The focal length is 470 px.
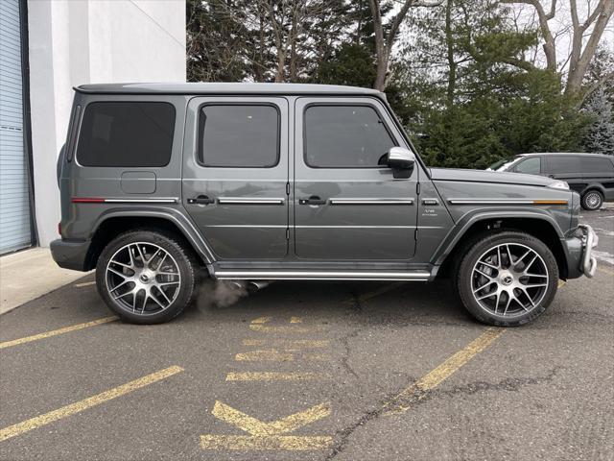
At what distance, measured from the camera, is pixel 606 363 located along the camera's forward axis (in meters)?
3.39

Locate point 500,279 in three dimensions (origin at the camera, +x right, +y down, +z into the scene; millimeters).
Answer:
(1658, 416, 4035)

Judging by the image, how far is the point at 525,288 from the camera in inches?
159

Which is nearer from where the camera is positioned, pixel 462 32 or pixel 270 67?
pixel 462 32

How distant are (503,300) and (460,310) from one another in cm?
46

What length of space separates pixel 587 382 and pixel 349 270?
6.25 feet

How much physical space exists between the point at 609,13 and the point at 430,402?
86.4 ft

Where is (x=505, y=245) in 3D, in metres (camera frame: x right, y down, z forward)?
(1.69, 0.13, 4.01)

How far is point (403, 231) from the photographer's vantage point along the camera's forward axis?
13.2 ft

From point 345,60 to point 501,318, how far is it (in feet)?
74.7

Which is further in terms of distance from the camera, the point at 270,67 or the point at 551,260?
the point at 270,67

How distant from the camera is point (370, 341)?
12.5 feet

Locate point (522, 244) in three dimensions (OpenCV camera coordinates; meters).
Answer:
(1.82, 0.12, 3.98)

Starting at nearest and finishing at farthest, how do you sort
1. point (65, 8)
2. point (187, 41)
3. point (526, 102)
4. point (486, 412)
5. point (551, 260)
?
point (486, 412)
point (551, 260)
point (65, 8)
point (526, 102)
point (187, 41)

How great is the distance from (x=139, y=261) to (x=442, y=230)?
265 centimetres

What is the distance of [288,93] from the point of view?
405 centimetres

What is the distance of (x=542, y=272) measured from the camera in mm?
4020

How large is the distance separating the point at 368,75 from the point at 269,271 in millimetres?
22311

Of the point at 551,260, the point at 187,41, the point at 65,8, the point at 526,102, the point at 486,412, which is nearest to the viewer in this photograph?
the point at 486,412

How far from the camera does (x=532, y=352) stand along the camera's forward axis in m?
3.58

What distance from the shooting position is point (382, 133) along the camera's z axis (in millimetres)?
4023

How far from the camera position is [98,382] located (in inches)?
124

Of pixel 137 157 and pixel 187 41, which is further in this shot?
pixel 187 41
